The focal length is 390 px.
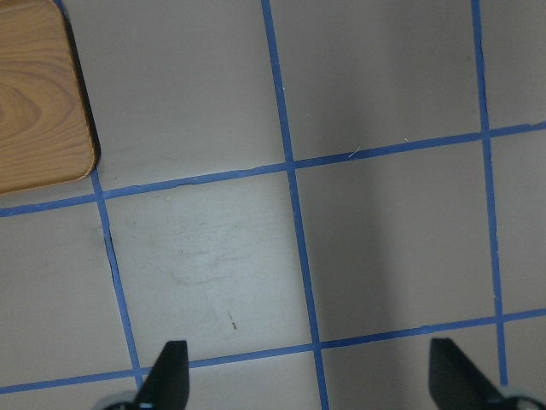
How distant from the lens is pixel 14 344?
0.520 meters

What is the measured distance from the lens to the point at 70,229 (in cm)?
49.8

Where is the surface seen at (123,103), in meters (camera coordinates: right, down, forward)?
(-0.185, -0.121, 0.477)

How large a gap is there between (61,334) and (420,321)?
1.542ft

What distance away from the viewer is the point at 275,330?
516 mm

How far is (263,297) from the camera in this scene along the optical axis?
1.674 ft

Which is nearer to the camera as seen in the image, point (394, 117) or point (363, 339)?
point (394, 117)

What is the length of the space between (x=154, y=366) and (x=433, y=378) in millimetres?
98

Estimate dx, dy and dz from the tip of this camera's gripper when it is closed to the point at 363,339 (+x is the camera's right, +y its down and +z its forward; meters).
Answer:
(0.102, 0.119, 0.357)

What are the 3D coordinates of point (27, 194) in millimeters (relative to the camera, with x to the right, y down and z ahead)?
(-311, -12, 492)

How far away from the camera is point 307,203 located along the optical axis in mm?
493

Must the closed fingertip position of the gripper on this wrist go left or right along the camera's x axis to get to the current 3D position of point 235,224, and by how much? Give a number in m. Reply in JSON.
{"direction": "left", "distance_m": 0.064}

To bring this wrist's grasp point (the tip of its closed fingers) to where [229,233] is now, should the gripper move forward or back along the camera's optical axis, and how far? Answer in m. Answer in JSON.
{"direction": "forward", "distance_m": 0.338}

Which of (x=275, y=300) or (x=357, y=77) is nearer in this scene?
(x=357, y=77)

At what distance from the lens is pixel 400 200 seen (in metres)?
0.492

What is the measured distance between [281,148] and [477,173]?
243mm

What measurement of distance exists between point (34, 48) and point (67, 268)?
27.1cm

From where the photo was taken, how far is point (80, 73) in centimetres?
47.2

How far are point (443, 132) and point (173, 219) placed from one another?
1.146 feet

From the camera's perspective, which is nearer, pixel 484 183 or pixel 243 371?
pixel 484 183

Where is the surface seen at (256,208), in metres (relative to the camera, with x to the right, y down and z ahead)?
(-0.026, 0.006, 0.494)

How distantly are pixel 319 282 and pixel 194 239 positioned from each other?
0.555 feet

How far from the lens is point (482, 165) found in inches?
19.12

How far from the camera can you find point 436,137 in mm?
481

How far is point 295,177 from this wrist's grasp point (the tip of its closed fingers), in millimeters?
341
